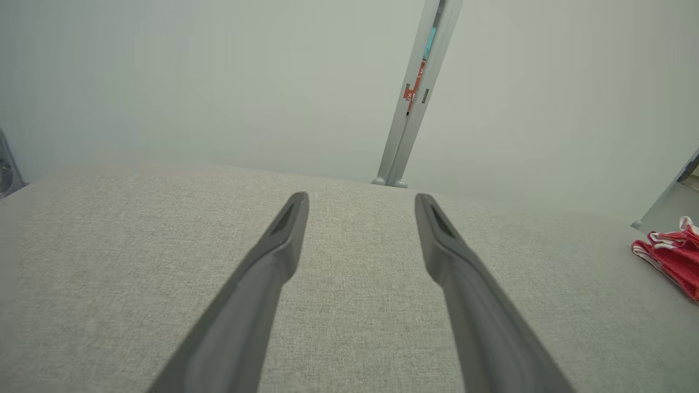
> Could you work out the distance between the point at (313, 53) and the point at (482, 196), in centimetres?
roughly 63.9 centimetres
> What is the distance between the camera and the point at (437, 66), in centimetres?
roughly 63.0 centimetres
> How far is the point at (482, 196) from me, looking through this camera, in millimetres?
roughly 829 millimetres
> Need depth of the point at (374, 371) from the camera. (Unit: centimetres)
roughly 18.4 centimetres
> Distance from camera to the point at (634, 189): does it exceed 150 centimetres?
no
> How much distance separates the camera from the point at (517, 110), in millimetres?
roughly 699 millimetres
